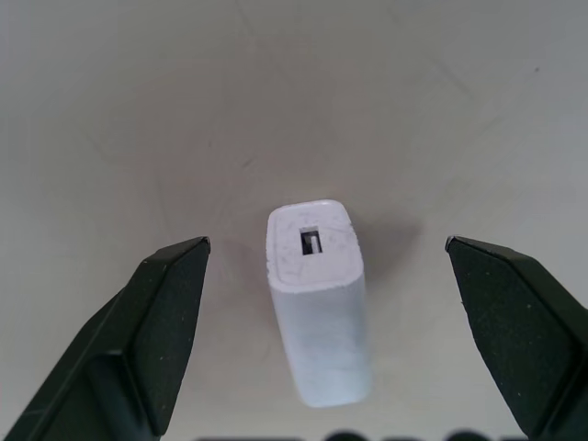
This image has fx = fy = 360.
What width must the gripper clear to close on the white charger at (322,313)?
0.022 m
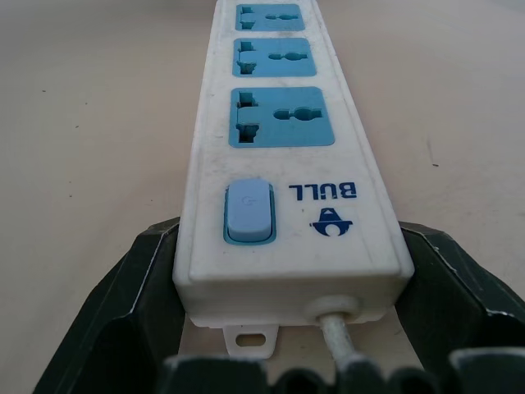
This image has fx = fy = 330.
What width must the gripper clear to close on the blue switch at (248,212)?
0.011 m
